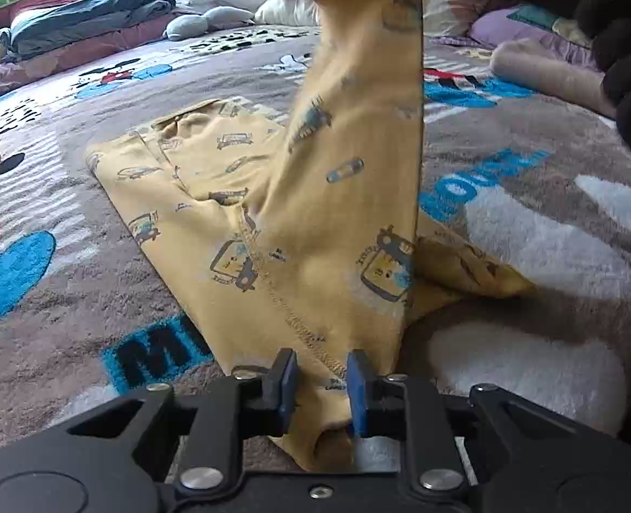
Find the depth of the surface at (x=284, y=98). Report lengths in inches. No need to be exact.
17 inches
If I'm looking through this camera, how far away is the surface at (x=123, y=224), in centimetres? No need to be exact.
24 centimetres
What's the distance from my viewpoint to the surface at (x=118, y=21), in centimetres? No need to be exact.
100 centimetres
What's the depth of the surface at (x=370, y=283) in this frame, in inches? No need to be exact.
6 inches
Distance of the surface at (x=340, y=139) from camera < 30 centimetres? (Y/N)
Y
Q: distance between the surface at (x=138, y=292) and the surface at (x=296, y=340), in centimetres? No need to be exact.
9 centimetres
